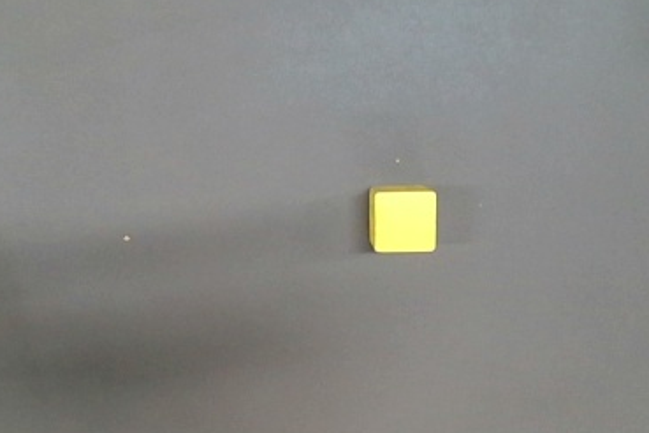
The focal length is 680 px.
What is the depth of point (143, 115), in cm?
58.0
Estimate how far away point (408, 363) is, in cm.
62.3
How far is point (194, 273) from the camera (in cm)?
61.1
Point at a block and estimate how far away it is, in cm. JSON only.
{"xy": [403, 220], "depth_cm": 54.3}
